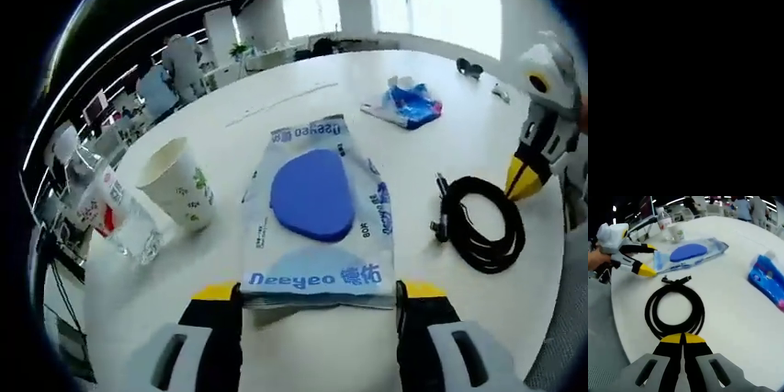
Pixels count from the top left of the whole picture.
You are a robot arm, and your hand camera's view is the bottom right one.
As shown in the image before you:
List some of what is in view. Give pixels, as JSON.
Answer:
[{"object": "cable coil", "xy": [675, 308]}]

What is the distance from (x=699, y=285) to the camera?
0.559 ft

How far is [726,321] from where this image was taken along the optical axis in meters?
0.122

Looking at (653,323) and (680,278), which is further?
(680,278)

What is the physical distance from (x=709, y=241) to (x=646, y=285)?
0.808 ft

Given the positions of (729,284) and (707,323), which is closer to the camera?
(707,323)

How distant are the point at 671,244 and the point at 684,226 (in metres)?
0.329

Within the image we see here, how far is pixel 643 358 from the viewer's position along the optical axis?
0.046m

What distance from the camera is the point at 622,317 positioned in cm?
17.0

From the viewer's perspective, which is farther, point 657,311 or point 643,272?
point 643,272

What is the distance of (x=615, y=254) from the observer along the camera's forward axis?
0.469 feet

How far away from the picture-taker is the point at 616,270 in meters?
0.353

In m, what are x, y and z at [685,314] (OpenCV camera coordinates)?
(0.000, 0.034, 0.144)

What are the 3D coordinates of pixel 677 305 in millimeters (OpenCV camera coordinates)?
(-16, 20, 157)

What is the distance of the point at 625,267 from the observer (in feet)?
0.541

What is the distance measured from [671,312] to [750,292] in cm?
15.5

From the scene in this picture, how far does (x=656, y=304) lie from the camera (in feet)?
0.518

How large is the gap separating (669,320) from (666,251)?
0.826 ft
